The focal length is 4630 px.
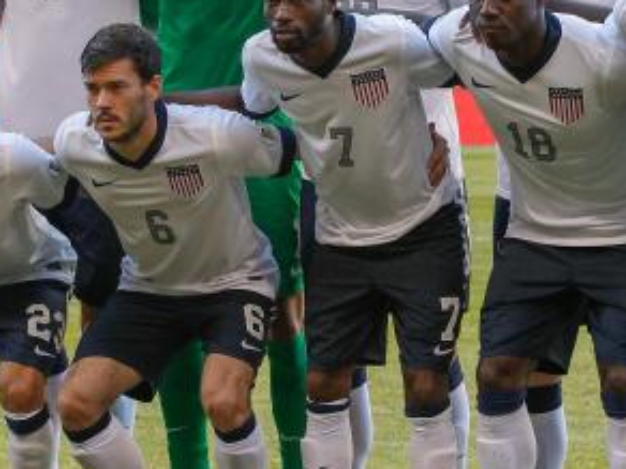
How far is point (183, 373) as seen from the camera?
54.6ft

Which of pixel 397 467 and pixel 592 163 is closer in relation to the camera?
pixel 592 163

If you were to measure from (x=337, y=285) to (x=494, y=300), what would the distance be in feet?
2.01

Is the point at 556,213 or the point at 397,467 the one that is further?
the point at 397,467

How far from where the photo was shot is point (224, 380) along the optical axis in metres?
15.1

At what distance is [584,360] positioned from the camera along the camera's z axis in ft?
87.3

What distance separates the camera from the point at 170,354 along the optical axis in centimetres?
1548

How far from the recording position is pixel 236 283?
15369mm

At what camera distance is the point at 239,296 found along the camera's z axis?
50.2ft

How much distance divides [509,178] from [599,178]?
73cm

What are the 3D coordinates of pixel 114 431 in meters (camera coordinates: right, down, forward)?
(-0.65, 0.65, 15.29)

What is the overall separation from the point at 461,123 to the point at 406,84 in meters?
44.2

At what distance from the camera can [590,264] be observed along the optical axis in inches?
560

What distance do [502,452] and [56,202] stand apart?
211 cm

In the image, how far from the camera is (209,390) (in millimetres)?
15099

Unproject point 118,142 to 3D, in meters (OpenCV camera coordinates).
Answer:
(-0.62, -0.30, 14.86)

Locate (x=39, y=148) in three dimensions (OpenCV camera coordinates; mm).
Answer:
(-937, -294, 15857)

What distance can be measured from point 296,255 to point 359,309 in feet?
4.39

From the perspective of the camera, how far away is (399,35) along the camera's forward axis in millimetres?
14620

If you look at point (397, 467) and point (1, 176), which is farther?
point (397, 467)

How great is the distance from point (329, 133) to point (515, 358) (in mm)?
1028
